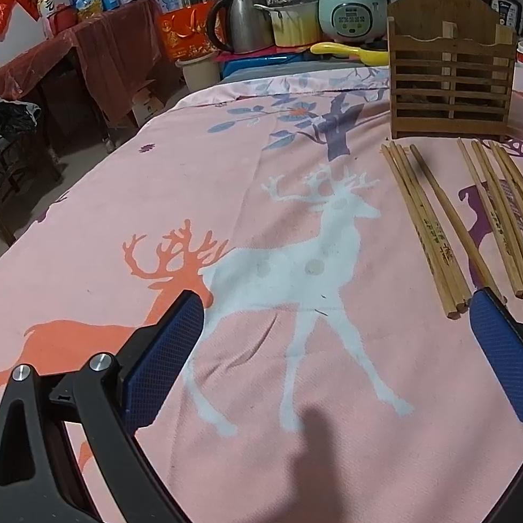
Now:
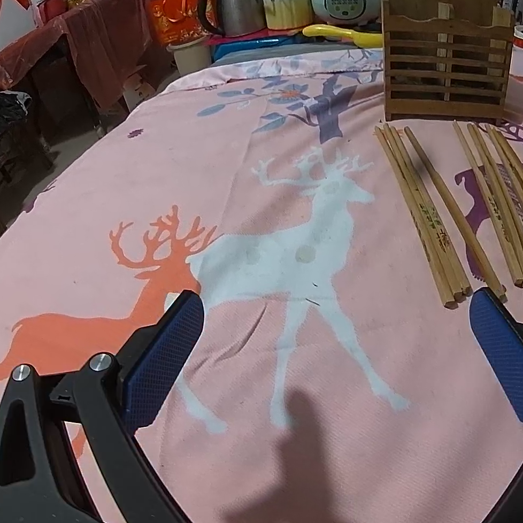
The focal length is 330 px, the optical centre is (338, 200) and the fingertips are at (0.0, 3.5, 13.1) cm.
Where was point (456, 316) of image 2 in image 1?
[459, 326]
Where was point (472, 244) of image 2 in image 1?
[474, 257]
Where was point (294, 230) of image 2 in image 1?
[304, 244]
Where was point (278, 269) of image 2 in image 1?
[288, 282]
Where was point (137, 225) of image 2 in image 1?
[150, 238]
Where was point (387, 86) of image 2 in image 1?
[394, 104]
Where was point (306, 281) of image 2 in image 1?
[314, 292]
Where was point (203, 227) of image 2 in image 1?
[215, 240]
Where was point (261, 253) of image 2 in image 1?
[272, 266]
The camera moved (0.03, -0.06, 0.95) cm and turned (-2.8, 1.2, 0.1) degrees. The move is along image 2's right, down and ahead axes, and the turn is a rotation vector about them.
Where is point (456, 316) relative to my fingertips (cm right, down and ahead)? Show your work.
Match in image 1: (459, 326)
Lens distortion: too large to triangulate
Estimated depth ~ 16.3 cm
Right of the camera ~ 6.4 cm
Down from the camera ~ 6.3 cm
Offset = (right, down, depth) - fingertips = (6.4, 6.3, 16.3) - (0.0, 3.5, 13.1) = (6.4, 2.8, 3.2) cm
Between the fingers? no
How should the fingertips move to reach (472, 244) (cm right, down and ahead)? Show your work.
Match in image 1: (474, 257)
Lens distortion: too large to triangulate
Estimated depth ~ 20.0 cm
Right of the camera ~ 8.7 cm
Down from the camera ~ 2.8 cm
Offset = (right, down, depth) - fingertips = (8.7, 2.8, 20.0) - (0.0, 3.5, 13.1) = (8.7, -0.7, 6.9) cm
Between the fingers? no
